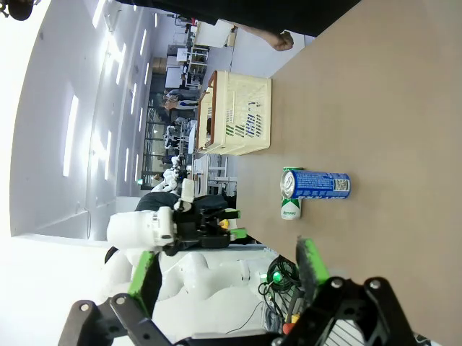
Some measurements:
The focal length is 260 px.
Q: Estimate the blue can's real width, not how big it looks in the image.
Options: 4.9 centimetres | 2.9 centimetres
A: 4.9 centimetres
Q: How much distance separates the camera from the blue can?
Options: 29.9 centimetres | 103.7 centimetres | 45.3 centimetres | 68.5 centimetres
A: 45.3 centimetres
